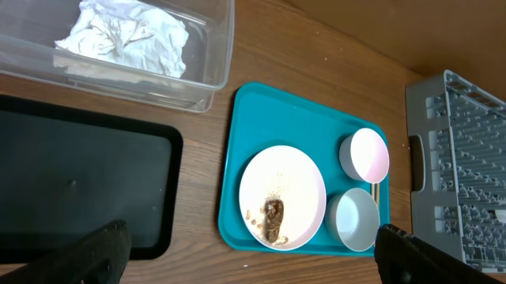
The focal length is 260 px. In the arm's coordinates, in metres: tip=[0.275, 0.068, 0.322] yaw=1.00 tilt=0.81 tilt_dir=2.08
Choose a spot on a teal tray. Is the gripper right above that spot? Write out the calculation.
Teal tray: at (278, 118)
Going straight down, the gripper lands at: (153, 210)
Error right in the image ≈ 0.221 m
Error up in the image ≈ 0.180 m
Image right, in the arm's axes = (cos(yaw), sin(yaw)) = (cos(1.00), sin(1.00)) = (0.540, 0.841)
Image up, in the arm's axes = (-sin(yaw), cos(yaw)) = (-0.841, 0.540)
Move = error right × image right + error up × image up = 0.221 × (0.540, 0.841) + 0.180 × (-0.841, 0.540) = (-0.032, 0.283) m
Target = tip + move = (0.275, 0.068) + (-0.032, 0.283) = (0.243, 0.351) m
Distance to move = √((-0.032)² + 0.283²) = 0.285 m
Lined up (within 0.02 m)? 0.285 ≥ 0.02, so no
